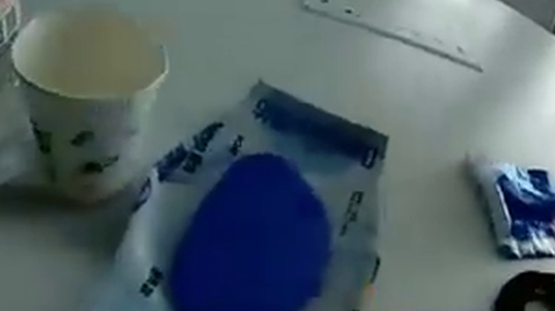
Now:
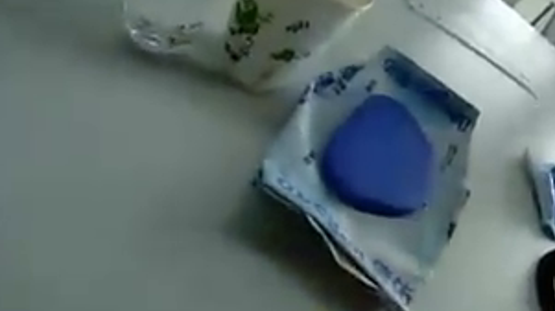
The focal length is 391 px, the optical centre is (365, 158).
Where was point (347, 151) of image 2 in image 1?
[200, 258]
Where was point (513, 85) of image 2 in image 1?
[449, 65]
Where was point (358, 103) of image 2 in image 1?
[220, 176]
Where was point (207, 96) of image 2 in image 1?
[39, 228]
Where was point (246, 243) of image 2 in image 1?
out of view
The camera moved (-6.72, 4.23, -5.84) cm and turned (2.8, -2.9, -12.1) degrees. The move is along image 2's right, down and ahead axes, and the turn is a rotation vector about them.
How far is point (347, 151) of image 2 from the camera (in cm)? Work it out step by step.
In image 1: (200, 258)
Lens distortion: too large to triangulate
Depth by eye ≈ 22.7 cm
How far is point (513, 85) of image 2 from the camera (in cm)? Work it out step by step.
In image 1: (449, 65)
Lens distortion: too large to triangulate
Depth by eye ≈ 56.1 cm
